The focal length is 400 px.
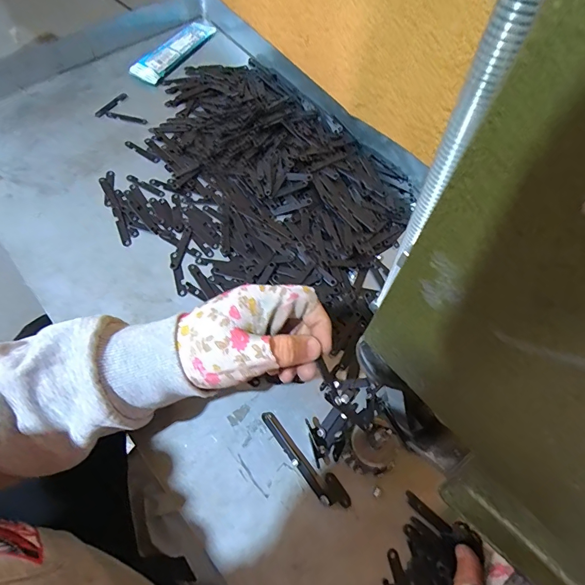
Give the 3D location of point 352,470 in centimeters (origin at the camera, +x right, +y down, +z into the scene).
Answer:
(5.1, 15.1, 32.7)

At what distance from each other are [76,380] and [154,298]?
131 mm

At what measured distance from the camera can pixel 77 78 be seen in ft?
1.799

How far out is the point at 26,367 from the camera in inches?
10.24

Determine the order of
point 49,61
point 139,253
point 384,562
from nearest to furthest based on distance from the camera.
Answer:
point 384,562
point 139,253
point 49,61

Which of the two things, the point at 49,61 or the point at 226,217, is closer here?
the point at 226,217

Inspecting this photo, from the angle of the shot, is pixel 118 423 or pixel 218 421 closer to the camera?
pixel 118 423

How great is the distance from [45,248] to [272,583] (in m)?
0.374

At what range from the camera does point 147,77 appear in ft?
1.748

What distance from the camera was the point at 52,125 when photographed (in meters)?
0.497

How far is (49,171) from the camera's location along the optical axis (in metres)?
0.473

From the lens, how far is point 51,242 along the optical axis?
1.360ft

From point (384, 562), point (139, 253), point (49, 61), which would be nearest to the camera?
point (384, 562)

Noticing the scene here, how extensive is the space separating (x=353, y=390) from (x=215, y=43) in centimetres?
52.5

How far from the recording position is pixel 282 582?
284mm

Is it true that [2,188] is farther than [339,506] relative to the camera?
Yes

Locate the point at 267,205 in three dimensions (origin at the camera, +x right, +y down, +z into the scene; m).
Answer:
(-0.028, -0.096, 0.444)

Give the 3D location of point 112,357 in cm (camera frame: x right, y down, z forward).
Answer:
(-12.0, 4.4, 26.3)

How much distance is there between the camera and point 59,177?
0.469 metres

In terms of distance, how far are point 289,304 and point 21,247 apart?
12.34 inches

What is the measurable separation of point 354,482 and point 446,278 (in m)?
0.288

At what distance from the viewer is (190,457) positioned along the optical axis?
0.321 meters

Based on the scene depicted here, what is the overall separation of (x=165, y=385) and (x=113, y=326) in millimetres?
59
